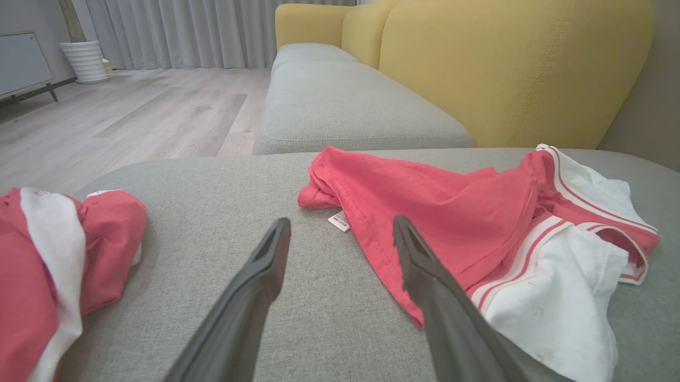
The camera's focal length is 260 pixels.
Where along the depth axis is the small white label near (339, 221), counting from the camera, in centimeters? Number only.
27.2
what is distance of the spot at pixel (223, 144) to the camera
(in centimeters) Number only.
135.4
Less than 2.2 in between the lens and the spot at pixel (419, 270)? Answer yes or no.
No.
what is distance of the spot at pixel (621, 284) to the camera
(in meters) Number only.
0.219
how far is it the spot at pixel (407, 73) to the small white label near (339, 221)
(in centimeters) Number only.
108.1
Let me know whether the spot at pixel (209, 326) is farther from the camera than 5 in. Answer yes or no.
No.
